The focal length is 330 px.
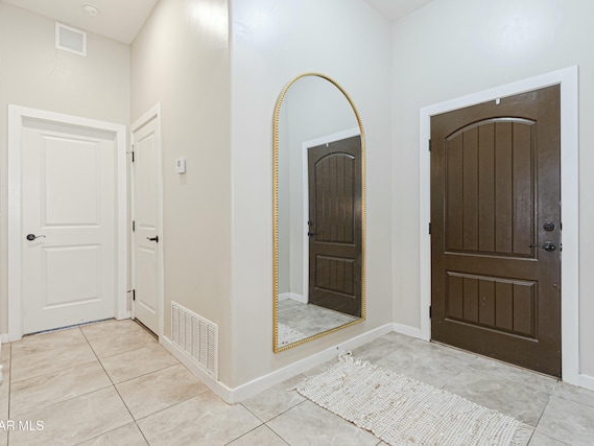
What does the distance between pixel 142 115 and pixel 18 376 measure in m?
2.41

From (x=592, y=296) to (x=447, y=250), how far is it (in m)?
0.97

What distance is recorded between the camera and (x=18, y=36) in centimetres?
306

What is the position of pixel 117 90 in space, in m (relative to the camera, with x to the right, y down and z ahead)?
(-1.95, -1.45, 3.60)

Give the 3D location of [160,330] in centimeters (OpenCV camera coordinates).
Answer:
(-120, 95, 290)

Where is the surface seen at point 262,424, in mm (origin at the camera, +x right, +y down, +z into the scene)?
(-183, 1080, 1751)

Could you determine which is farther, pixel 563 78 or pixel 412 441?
pixel 563 78

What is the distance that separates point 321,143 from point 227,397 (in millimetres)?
1882

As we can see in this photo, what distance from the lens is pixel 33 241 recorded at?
10.4 feet

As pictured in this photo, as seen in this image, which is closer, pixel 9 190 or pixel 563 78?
pixel 563 78

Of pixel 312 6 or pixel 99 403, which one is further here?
pixel 312 6

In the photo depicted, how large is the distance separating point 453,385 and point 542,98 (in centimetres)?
206

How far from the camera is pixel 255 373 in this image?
208 centimetres

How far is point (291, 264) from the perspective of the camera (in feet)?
7.69

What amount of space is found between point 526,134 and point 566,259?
914 mm

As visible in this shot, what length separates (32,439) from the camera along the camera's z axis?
167 cm

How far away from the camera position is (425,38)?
2.92 m

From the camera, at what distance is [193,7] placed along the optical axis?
240 centimetres

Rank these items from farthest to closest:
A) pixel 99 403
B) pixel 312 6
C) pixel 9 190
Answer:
pixel 9 190 > pixel 312 6 > pixel 99 403

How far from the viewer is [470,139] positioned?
2610 mm

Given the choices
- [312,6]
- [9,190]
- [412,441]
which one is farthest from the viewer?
[9,190]

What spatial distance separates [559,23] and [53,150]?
4397mm

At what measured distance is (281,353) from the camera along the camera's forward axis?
2.22 meters
